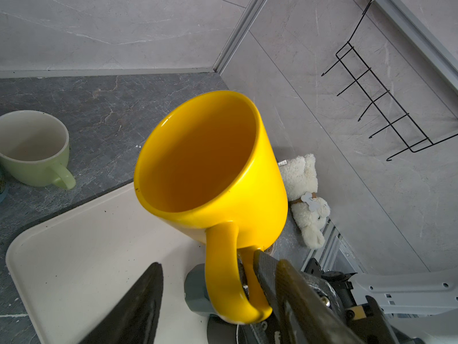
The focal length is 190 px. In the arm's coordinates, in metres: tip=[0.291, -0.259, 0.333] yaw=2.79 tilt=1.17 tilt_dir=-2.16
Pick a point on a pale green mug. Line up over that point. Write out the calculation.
Pale green mug: at (28, 136)
Spot straight below the gripper: (124, 304)
Error right in the picture: about -0.205 m
Error up in the picture: about 0.200 m
Picture right, in the arm's axes = (cos(yaw), sin(yaw)) = (cos(2.79), sin(2.79)) = (-0.939, 0.344)
Picture up, in the arm's axes = (-sin(yaw), cos(yaw)) = (-0.344, -0.939)
Move = error right * picture right + error up * picture up = -0.205 * (-0.939, 0.344) + 0.200 * (-0.344, -0.939) = (0.124, -0.258) m
Target = tip + move = (0.291, -0.259) + (0.124, -0.258) = (0.415, -0.517) m
Distance to move = sqrt(0.124^2 + (-0.258)^2) = 0.286 m
Lined up before moving (within 0.02 m)? 0.286 >= 0.02, so no
